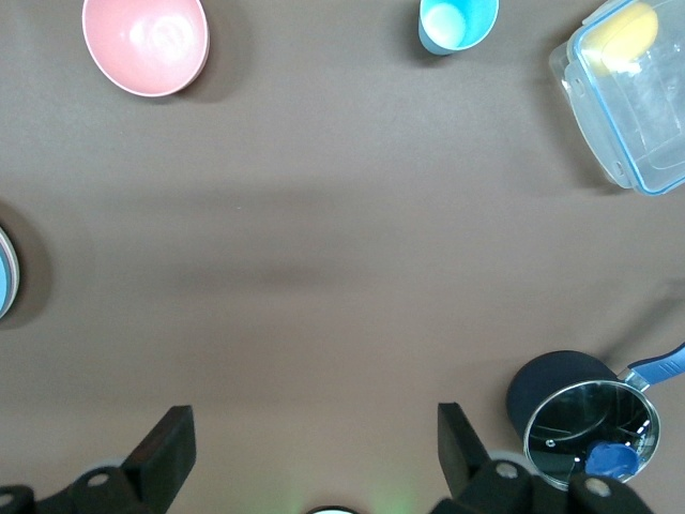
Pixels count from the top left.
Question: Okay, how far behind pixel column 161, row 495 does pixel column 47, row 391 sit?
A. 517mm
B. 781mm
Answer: A

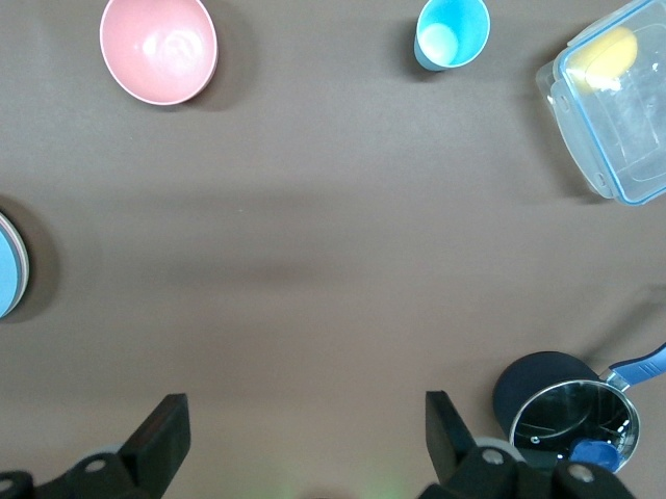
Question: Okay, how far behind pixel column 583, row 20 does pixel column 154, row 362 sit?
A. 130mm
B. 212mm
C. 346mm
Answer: A

